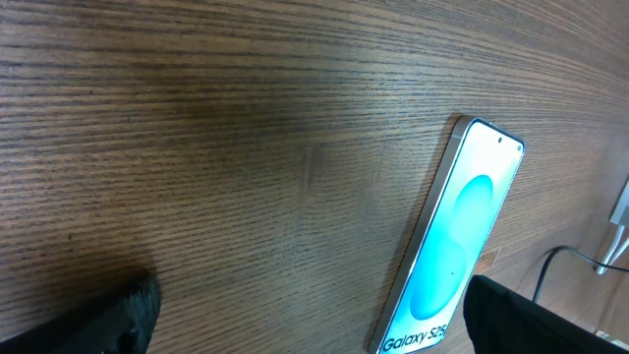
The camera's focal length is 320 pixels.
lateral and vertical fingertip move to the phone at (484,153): 3.6 inches to the right, 0.4 inches up
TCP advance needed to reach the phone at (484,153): 3.4 inches
